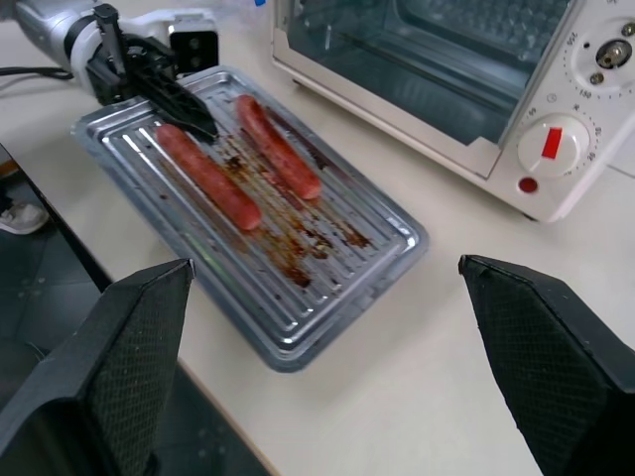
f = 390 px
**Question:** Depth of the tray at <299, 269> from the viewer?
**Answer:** 25.4 centimeters

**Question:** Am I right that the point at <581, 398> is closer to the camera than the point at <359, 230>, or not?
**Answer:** yes

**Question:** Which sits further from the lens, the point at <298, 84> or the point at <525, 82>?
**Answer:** the point at <298, 84>

